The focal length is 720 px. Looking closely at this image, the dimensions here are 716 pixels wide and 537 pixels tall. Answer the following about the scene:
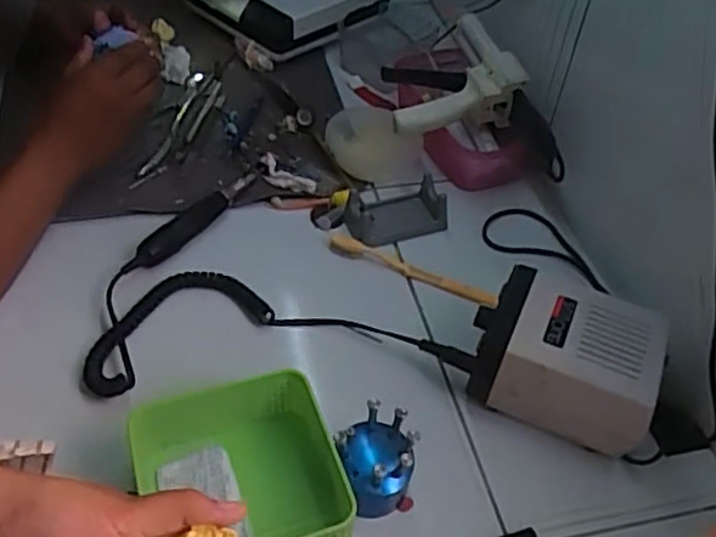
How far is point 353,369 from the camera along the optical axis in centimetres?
61.9

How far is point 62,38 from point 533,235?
55.4cm

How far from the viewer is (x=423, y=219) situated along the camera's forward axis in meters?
0.73

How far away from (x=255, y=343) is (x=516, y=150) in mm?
327

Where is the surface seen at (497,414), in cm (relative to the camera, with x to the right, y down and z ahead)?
(11.4, 11.9, 58.2)

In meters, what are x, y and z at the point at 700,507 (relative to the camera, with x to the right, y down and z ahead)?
(0.258, 0.180, 0.541)

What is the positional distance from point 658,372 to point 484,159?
30.0cm

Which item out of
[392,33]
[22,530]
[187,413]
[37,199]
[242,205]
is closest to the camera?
[22,530]

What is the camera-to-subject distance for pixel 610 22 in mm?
688

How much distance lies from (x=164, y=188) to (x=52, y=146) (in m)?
0.12

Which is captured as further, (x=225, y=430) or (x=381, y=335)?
(x=381, y=335)

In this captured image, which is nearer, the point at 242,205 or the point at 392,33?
the point at 242,205

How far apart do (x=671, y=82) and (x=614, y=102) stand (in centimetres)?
6.0

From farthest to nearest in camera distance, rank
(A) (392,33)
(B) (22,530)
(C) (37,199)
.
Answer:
(A) (392,33) > (C) (37,199) > (B) (22,530)

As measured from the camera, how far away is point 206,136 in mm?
799

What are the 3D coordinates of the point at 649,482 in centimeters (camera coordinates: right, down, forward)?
(22.5, 16.5, 55.3)

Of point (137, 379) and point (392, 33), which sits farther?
point (392, 33)

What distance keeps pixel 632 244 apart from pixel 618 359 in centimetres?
33.8

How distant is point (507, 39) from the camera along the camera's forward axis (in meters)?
0.81

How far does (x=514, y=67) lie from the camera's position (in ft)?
2.40

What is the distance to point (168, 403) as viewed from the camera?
0.50 metres

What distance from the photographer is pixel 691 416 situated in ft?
1.86

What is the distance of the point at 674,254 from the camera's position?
812 mm
